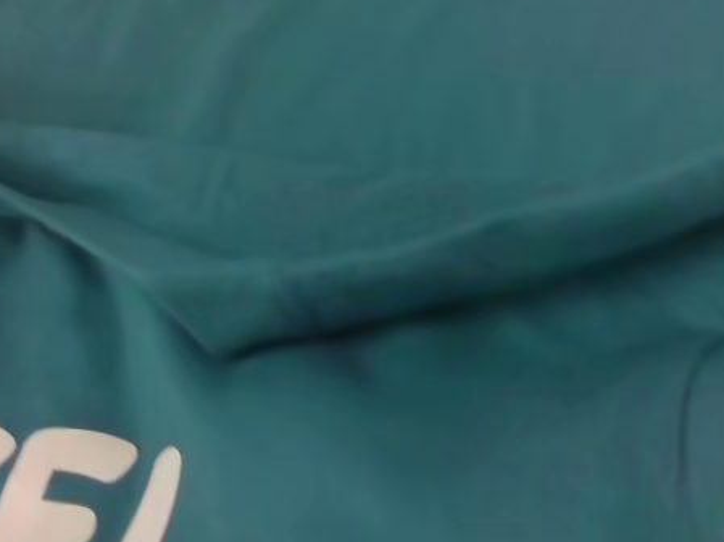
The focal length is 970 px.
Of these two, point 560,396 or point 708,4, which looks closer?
point 560,396

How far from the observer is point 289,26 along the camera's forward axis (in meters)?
0.377

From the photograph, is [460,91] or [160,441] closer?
[160,441]

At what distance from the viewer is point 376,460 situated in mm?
250

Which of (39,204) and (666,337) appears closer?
(666,337)

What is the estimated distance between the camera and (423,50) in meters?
0.350

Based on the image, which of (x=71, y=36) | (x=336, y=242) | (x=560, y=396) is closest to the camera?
(x=560, y=396)

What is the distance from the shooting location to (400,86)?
34.2 centimetres

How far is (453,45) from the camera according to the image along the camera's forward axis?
34.7 cm

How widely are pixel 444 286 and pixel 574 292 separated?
0.036 m

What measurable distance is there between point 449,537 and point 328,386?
5.6 cm

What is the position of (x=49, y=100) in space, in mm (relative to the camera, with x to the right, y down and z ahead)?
(-121, -66, 384)

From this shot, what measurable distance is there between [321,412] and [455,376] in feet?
0.122

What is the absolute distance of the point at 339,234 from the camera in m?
0.306

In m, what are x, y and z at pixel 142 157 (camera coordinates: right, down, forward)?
(-0.078, -0.041, 0.350)

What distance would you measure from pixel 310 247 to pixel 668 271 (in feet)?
0.353

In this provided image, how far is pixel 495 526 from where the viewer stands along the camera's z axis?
23.2 cm

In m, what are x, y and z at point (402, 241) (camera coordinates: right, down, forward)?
(0.012, -0.009, 0.292)

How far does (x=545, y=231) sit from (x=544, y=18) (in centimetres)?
10.7

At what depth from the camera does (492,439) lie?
0.247 metres

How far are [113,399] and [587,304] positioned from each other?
13.7 centimetres

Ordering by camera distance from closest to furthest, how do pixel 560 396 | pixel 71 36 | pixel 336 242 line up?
pixel 560 396, pixel 336 242, pixel 71 36

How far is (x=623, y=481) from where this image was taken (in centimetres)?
23.2
